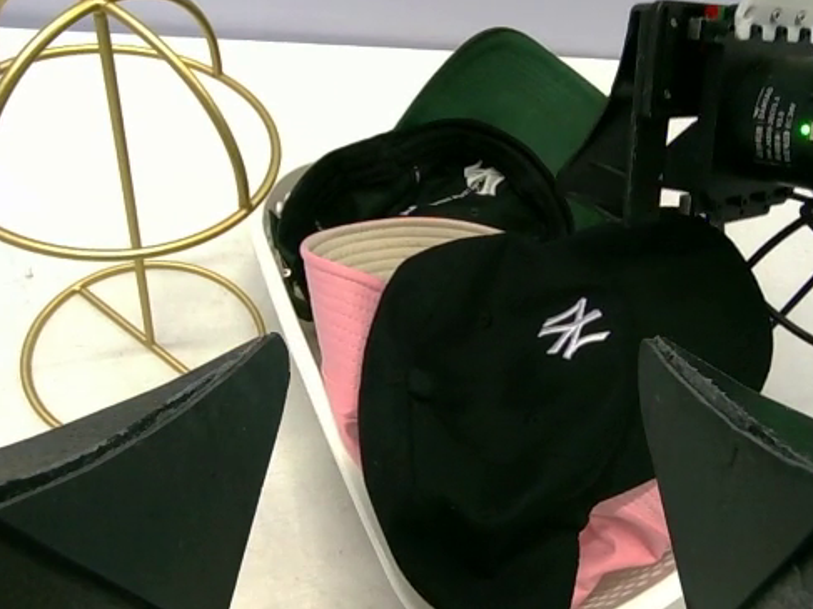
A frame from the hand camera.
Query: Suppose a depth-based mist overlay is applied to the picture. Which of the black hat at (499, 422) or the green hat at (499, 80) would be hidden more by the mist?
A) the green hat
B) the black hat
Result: A
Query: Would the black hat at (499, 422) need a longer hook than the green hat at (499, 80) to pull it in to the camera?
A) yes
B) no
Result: B
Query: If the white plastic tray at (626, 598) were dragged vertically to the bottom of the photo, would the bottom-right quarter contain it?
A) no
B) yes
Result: B
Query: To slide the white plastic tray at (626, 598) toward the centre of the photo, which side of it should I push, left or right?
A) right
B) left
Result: A
